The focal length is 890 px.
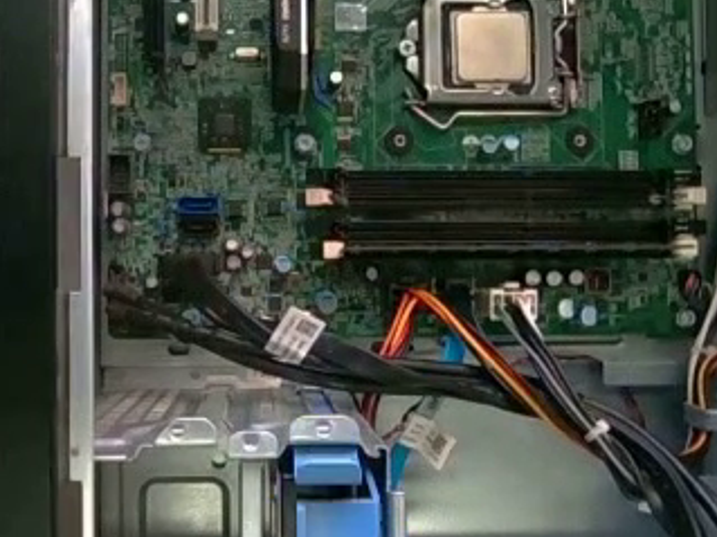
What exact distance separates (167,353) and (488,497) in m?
0.150

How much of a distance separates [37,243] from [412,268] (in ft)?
0.623

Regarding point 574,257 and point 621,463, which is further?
point 574,257

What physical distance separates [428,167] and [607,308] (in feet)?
0.310

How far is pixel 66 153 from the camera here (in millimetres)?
205

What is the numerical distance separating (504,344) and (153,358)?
5.66 inches

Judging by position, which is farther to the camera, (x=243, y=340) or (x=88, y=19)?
(x=243, y=340)

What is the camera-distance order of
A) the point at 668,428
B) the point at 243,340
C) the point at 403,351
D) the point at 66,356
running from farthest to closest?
the point at 668,428 > the point at 403,351 > the point at 243,340 > the point at 66,356

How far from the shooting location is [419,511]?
15.08 inches

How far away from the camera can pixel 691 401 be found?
362mm

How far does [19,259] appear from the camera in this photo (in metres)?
0.196

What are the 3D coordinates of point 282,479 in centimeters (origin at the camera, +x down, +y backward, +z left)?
(5.3, -22.5, 2.0)

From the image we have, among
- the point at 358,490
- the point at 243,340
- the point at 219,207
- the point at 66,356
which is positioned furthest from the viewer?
the point at 219,207

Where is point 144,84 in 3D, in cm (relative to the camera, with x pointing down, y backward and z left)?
(-7.5, -35.4, 8.7)

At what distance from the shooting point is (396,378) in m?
0.300

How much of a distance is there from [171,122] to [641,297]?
20.6 cm

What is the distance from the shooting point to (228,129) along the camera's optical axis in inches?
14.00

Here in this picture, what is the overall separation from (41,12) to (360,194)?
0.581 ft

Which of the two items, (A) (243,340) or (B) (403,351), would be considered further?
(B) (403,351)

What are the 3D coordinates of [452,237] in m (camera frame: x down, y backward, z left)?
(-0.013, -0.361, -0.037)

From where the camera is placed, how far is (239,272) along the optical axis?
1.167 ft

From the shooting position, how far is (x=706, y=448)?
1.146 ft

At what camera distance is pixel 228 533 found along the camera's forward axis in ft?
1.213
